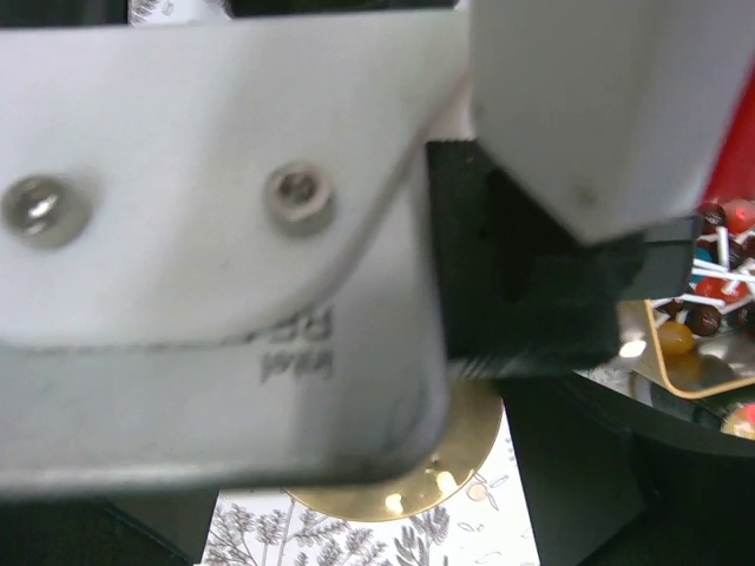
Operator: whats the distance to the round gold lid at (467, 445) from the gripper fingers
Don't use digits.
Robot: Four centimetres
